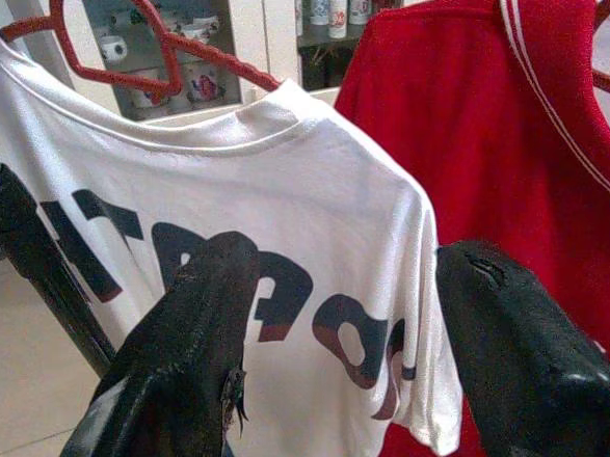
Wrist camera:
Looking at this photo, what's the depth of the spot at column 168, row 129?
9.6 inches
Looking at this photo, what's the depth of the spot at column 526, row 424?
2.5 inches
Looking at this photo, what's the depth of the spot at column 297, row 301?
12.9 inches
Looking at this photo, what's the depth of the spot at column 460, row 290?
3.4 inches
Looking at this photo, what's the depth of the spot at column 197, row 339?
2.6 inches
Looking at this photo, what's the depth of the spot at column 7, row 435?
35.8 inches
